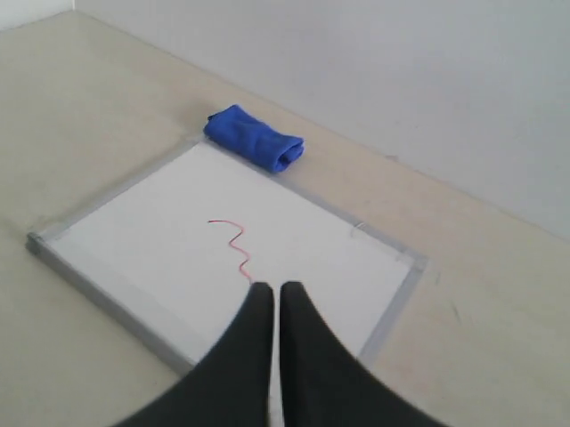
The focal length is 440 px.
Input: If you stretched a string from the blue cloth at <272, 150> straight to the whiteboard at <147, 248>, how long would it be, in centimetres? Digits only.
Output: 23.3
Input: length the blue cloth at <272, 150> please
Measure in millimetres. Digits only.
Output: 154
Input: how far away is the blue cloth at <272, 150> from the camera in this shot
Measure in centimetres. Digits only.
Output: 65.9
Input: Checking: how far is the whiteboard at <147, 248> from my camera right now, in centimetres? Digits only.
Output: 54.0
